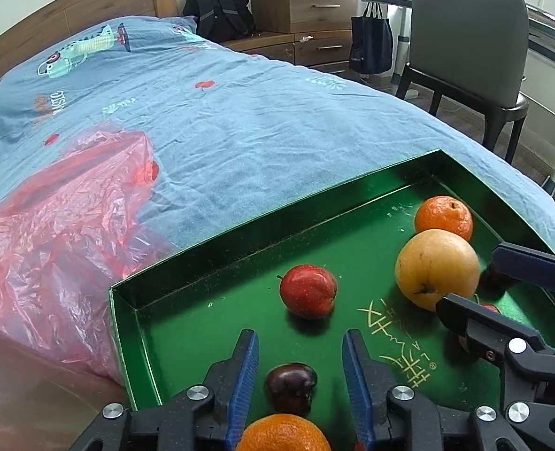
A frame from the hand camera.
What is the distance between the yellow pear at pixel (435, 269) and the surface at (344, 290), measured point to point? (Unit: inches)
2.5 inches.
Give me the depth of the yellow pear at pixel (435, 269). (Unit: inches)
5.6 inches.
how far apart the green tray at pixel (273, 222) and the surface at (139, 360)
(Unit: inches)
5.1 inches.
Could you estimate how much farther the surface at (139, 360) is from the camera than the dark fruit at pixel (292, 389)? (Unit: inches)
1.2 inches.
